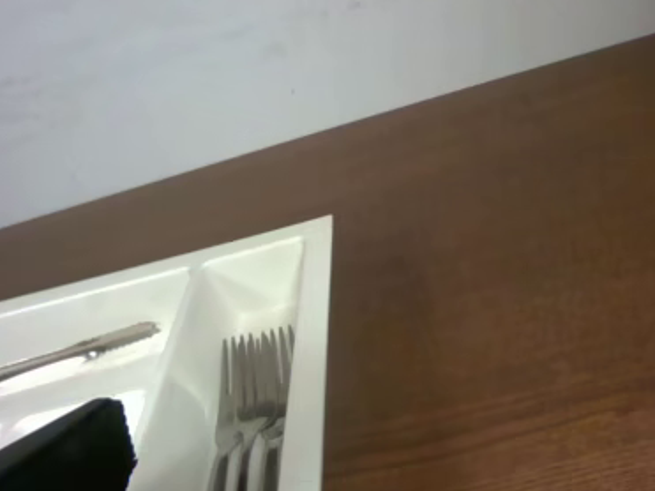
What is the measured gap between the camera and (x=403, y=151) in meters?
0.530

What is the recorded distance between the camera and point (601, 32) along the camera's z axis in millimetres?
554

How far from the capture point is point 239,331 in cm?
39.2

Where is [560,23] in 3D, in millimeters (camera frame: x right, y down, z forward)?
(238, -227, 551)

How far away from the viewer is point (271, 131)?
62.7 centimetres

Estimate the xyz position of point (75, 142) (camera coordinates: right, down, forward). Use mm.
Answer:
(-265, -111, 638)

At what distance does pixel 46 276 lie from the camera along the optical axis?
567mm

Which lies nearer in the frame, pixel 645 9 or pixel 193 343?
pixel 193 343

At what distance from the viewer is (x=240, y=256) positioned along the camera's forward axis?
38.7 centimetres

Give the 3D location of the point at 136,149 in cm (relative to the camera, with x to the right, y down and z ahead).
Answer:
(-20.3, -10.5, 64.2)

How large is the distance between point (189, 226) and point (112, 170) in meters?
0.166

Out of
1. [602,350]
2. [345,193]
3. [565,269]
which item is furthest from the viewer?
[345,193]

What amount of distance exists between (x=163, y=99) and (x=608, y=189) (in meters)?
0.444

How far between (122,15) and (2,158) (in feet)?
0.704

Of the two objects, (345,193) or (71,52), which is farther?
(71,52)

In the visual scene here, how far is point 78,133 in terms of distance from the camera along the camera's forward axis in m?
0.633

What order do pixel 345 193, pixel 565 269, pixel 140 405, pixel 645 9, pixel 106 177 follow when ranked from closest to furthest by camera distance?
pixel 565 269 < pixel 140 405 < pixel 345 193 < pixel 645 9 < pixel 106 177

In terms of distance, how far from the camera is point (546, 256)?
1.165 ft

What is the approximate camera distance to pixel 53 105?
24.22 inches

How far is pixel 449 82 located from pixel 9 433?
0.482 metres

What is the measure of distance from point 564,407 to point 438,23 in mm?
415

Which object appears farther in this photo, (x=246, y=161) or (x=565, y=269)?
(x=246, y=161)

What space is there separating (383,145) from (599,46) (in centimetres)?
25.5
